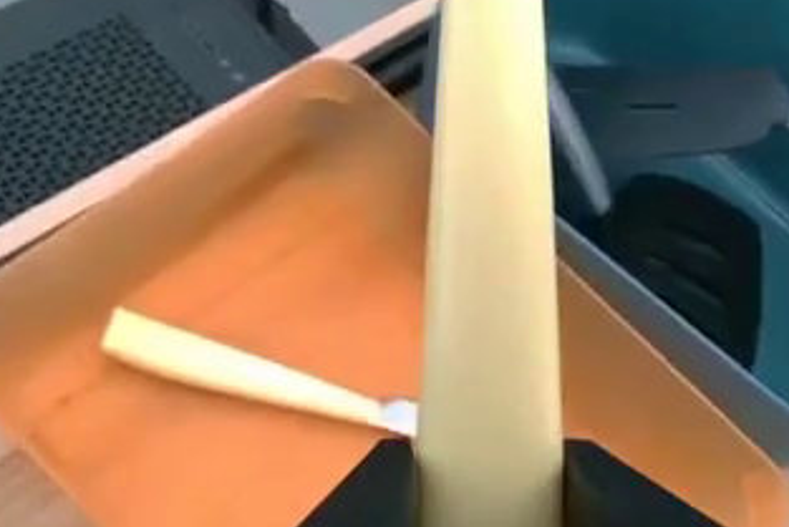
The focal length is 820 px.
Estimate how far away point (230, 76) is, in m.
0.57
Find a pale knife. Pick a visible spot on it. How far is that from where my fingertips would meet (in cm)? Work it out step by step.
Where the fingertips would meet: at (490, 485), depth: about 11.0 cm
Pale knife: at (490, 260), depth: about 10.8 cm
Ahead = object depth - fingertip depth = 10.8 - 11.0 = -0.2 cm
Right of the fingertips: about 0.0 cm
Down from the fingertips: about -3.0 cm
Distance = sqrt(ahead^2 + right^2 + down^2) = sqrt((-0.2)^2 + 0.0^2 + (-3.0)^2) = 3.0 cm
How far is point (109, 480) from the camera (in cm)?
30.1
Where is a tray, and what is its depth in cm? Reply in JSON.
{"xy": [59, 349], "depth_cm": 30.9}
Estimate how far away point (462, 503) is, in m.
0.10
